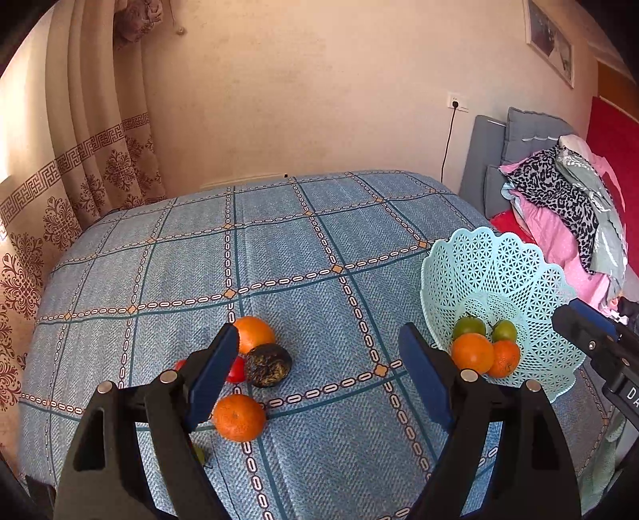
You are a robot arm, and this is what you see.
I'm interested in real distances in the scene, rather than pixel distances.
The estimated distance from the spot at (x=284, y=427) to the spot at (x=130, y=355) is 17 cm.
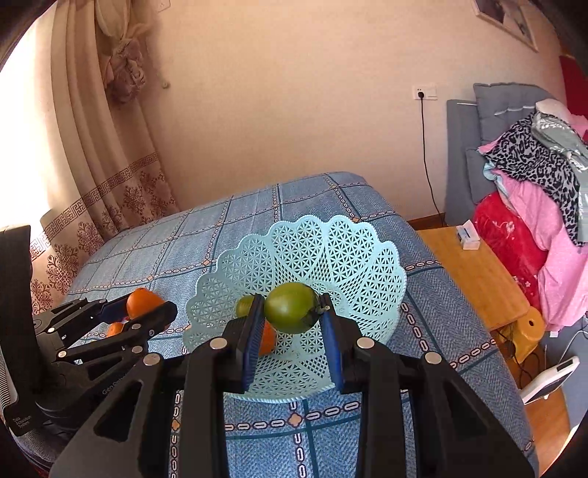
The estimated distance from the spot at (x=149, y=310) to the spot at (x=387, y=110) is 132 cm.
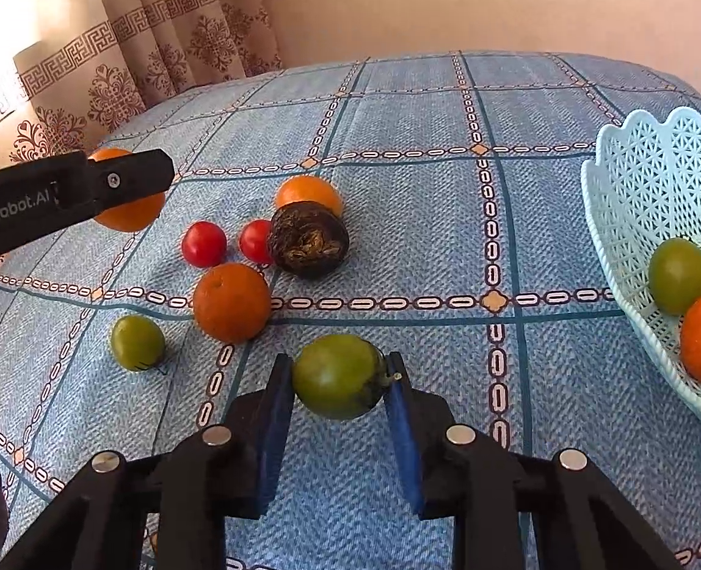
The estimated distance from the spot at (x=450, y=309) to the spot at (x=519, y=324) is 3 cm.
